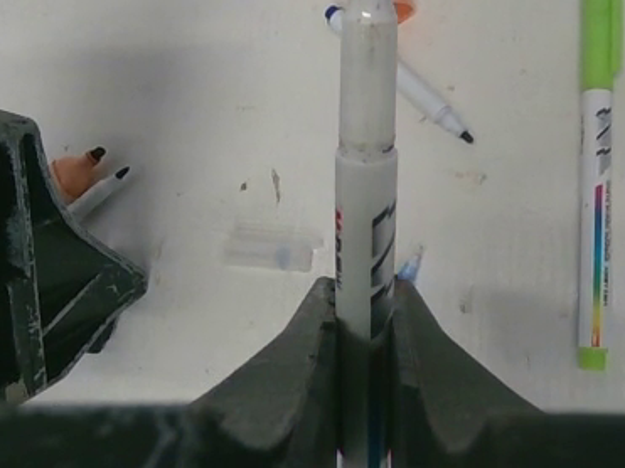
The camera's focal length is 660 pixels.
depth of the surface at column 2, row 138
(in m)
0.205
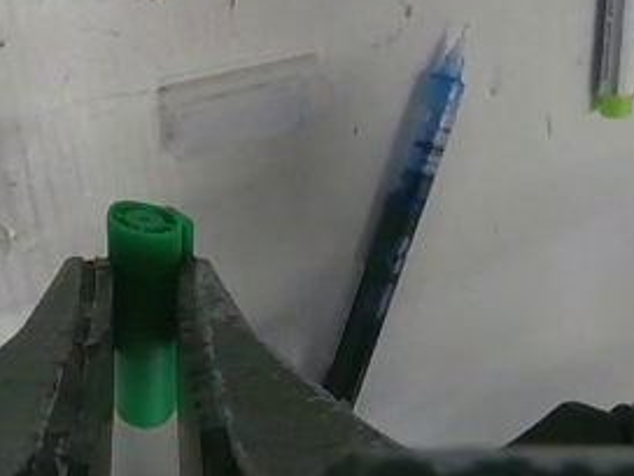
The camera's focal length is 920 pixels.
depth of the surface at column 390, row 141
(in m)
0.241
